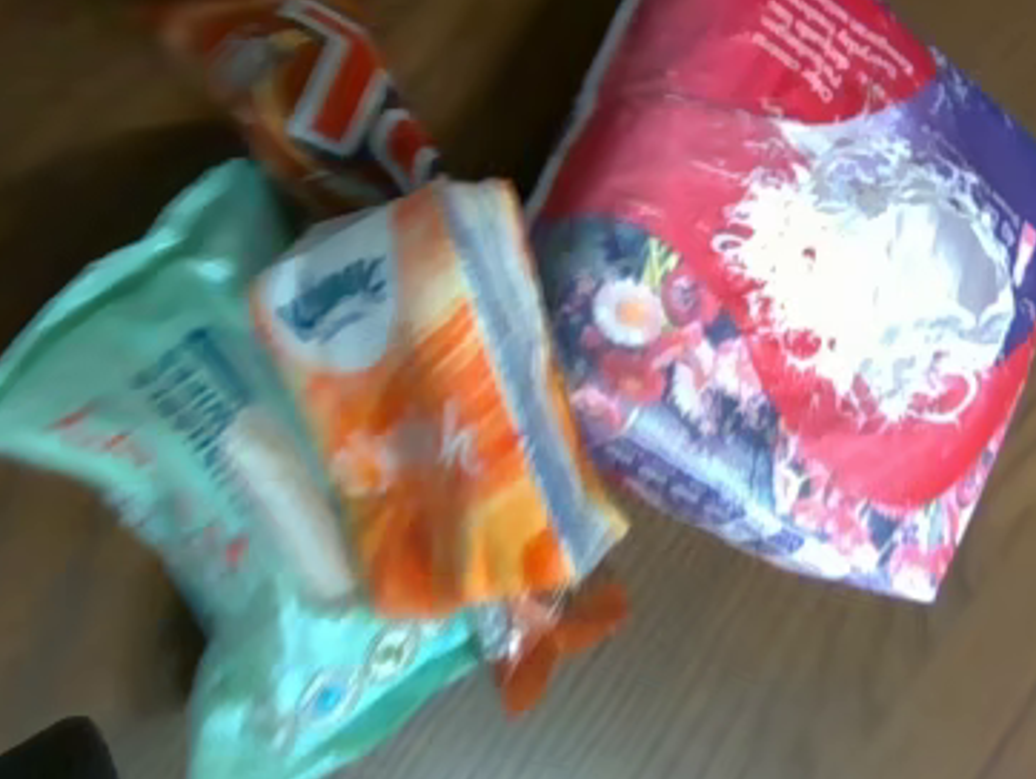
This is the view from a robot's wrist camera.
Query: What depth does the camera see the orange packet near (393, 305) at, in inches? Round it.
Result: 6 inches.
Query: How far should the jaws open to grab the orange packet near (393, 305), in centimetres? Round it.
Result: 5 centimetres.
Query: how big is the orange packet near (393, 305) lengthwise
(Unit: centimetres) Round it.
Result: 7 centimetres.
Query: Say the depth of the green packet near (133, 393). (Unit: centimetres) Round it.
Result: 17 centimetres.
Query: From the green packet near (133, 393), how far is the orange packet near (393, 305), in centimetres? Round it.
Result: 5 centimetres.
